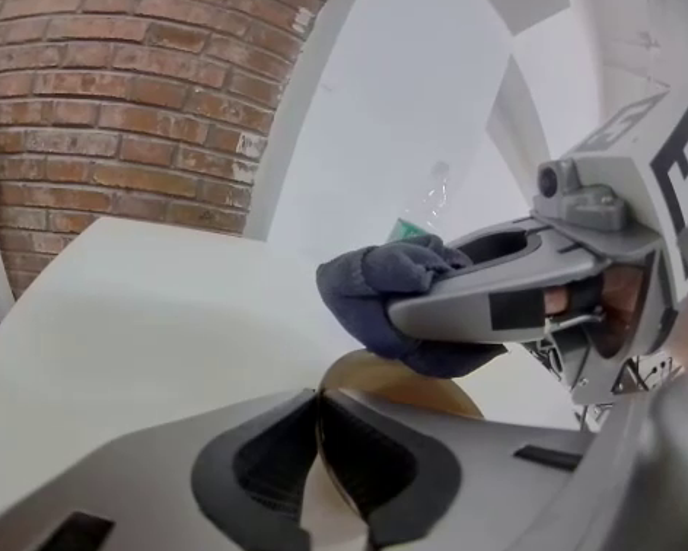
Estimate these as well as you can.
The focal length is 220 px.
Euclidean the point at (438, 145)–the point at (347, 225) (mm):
255
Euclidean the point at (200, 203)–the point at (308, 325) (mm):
382
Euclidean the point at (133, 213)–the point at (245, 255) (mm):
314
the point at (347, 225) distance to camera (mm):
397
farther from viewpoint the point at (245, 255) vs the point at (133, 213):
point at (133, 213)
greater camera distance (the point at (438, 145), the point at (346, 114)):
point at (438, 145)
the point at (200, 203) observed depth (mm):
393
